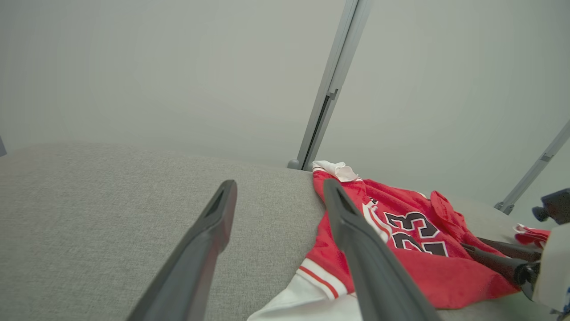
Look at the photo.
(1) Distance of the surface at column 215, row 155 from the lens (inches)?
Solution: roughly 28.8 in
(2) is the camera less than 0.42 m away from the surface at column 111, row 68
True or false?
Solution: false
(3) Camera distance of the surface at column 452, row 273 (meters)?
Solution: roughly 0.246 m
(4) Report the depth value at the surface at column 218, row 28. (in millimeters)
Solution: roughly 560 mm
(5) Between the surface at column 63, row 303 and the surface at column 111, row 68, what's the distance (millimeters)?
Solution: roughly 644 mm
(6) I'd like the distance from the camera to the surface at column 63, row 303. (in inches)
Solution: roughly 5.9 in
